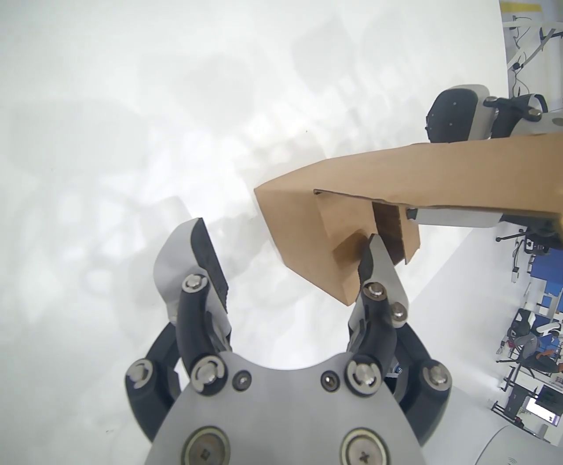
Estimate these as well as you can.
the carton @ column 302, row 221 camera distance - 128 millimetres
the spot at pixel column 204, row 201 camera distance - 152 millimetres
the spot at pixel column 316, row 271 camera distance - 145 millimetres
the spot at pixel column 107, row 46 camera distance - 108 millimetres
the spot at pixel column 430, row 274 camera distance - 360 millimetres
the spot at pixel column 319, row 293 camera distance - 231 millimetres
